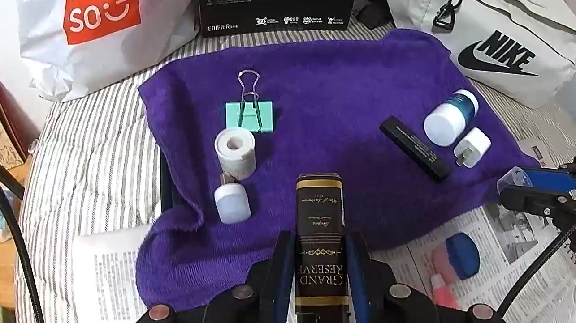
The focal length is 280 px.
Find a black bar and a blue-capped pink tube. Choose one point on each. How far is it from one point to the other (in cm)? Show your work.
Black bar: pixel (415, 148), depth ≈ 24.2 cm
Blue-capped pink tube: pixel (453, 263), depth ≈ 17.1 cm
Offset in the image plane ≈ 8.7 cm
Depth offset = 24.2 - 17.1 = 7.1 cm
Distance = √(offset in the image plane² + depth offset²) = √(8.7² + 7.1²) = 11.2 cm
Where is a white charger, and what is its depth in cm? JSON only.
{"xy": [471, 147], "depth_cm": 24.0}
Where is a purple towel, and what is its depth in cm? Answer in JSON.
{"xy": [324, 108], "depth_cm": 26.6}
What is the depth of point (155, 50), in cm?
25.7
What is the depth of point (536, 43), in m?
0.28
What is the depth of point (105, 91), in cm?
24.7
